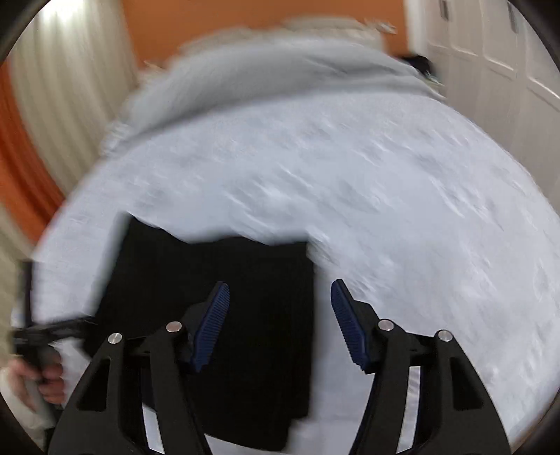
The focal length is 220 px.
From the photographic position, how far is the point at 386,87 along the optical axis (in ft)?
2.45

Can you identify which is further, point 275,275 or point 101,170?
point 101,170

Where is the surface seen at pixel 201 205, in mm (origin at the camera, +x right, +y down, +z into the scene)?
(-132, -38, 354)

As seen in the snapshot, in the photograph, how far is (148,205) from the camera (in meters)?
0.39

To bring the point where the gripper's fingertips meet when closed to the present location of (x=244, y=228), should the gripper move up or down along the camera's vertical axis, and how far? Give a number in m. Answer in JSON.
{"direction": "up", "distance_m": 0.035}

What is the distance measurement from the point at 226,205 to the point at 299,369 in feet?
0.86

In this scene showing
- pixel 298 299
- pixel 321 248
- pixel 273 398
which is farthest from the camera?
pixel 321 248

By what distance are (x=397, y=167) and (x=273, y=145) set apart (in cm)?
26.5

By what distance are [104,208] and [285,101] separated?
703 mm

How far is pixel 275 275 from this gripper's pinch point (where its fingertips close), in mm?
112

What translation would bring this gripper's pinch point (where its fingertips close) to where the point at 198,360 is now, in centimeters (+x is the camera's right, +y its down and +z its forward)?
(-2.9, 1.1, -6.7)

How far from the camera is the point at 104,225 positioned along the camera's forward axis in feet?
1.26

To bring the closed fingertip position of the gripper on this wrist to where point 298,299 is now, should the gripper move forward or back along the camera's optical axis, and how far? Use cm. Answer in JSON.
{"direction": "forward", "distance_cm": 8.8}

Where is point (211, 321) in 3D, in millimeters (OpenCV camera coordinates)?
(-30, 41, 86)

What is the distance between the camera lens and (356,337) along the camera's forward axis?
74 mm

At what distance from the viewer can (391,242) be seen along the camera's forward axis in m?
0.24

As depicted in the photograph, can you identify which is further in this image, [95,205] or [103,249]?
[95,205]

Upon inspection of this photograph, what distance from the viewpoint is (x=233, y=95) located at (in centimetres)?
75.6

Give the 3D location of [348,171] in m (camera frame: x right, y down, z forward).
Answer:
(0.121, -0.097, 0.352)

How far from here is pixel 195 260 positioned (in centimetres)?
26.6

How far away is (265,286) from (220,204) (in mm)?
173

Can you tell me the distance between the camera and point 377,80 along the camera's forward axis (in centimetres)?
74.4

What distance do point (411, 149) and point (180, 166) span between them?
54.0cm

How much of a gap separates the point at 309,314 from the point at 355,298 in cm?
5.1

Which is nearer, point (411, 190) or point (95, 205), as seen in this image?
point (411, 190)

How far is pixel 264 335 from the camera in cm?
19.6

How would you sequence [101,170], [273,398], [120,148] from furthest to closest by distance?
[120,148] → [101,170] → [273,398]
